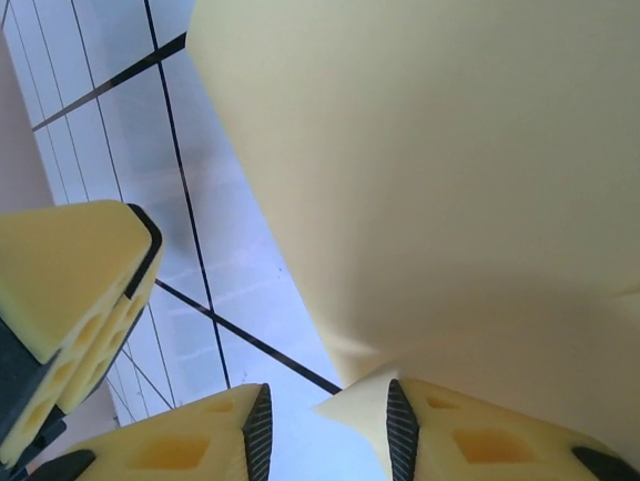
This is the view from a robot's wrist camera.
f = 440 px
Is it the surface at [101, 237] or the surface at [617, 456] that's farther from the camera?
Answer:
the surface at [101, 237]
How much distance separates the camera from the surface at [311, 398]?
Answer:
13.2 centimeters
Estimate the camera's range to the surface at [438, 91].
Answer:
7.0 centimeters
